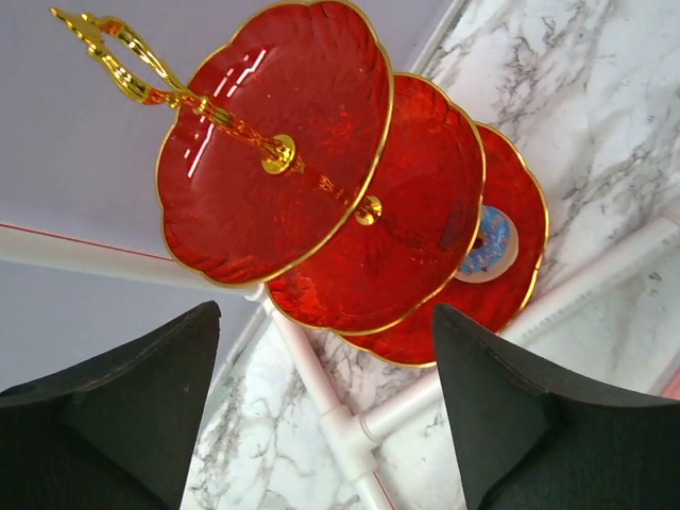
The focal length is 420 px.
What's the distance from my viewpoint to the surface at (x=379, y=113)? Use a full sentence.

The camera is separated from the surface at (x=379, y=113) by 7.6 in.

Looking at this photo, is the surface at (x=217, y=226) or the surface at (x=634, y=308) farther from where the picture was taken? Use a full sentence.

Depth comparison of the surface at (x=217, y=226) and the surface at (x=634, y=308): the farther is the surface at (x=634, y=308).

Camera-wise, the surface at (x=479, y=259) or the surface at (x=225, y=262), which is closer? Use a full sentence.

Comparing the surface at (x=479, y=259) and the surface at (x=225, y=262), the smaller distance from the camera belongs to the surface at (x=225, y=262).

Between the surface at (x=379, y=113) and the surface at (x=619, y=307), how far is it? Use a full sentence.

Measured point to point, the surface at (x=619, y=307) and the surface at (x=379, y=113) are 10.5 in apart.

Taking depth into account, what's the distance between the surface at (x=634, y=308) and the surface at (x=217, y=226)? Use a full sentence.

The direct distance between the surface at (x=634, y=308) and the surface at (x=217, y=226) works out to 12.5 in.

The surface at (x=619, y=307): more than 6.5 in from the lens or not? (yes/no)

Yes.

